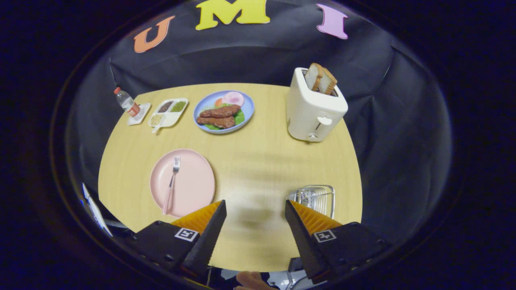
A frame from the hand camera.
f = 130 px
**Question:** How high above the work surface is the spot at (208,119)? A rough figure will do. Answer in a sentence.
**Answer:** Measured up from the work surface, the spot at (208,119) is at 4 cm.

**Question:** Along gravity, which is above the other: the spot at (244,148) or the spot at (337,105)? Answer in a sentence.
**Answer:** Of the spot at (244,148) and the spot at (337,105), the spot at (337,105) is higher.

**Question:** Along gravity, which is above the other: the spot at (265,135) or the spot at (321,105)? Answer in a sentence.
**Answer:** The one that's higher is the spot at (321,105).

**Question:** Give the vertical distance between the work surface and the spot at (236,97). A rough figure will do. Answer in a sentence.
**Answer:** Relative to the work surface, the height of the spot at (236,97) is 3 cm.

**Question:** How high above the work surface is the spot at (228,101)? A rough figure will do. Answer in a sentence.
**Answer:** Measured up from the work surface, the spot at (228,101) is at 3 cm.

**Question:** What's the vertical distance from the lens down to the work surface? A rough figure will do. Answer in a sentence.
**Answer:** The lens's height over the work surface is 33 cm.

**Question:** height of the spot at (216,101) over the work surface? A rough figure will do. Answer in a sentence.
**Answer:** The spot at (216,101) is 3 cm above the work surface.

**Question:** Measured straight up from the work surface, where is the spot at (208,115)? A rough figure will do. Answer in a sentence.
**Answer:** Relative to the work surface, the height of the spot at (208,115) is 4 cm.

